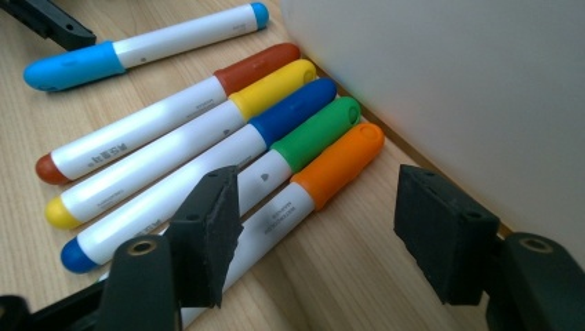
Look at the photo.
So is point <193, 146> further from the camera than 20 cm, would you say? no
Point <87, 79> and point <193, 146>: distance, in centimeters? ~8.4 cm
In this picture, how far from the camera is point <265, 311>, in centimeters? ~11.1 cm
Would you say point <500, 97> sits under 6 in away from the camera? yes
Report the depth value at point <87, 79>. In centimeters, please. ~16.3 cm
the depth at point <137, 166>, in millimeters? ~128 mm
